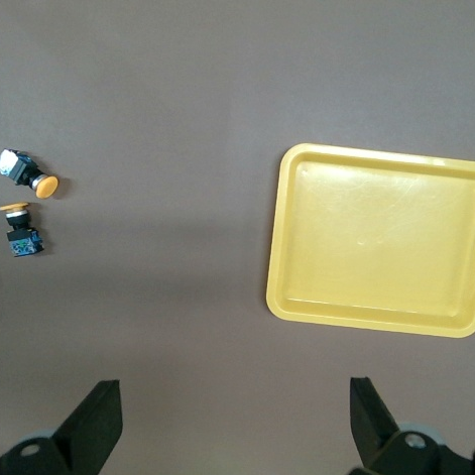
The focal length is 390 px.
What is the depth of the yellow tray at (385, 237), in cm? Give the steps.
Actual span ≈ 26.4 cm
Edges: (379, 328), (397, 153)
Span in the image = sqrt((397 - 379)^2 + (328 - 153)^2) = 176 px
Depth = focal length * actual span / span in the image = 390 * 26.4 / 176 = 58.5 cm
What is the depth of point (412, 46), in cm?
55.0
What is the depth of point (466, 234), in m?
0.595
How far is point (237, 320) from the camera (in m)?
0.625
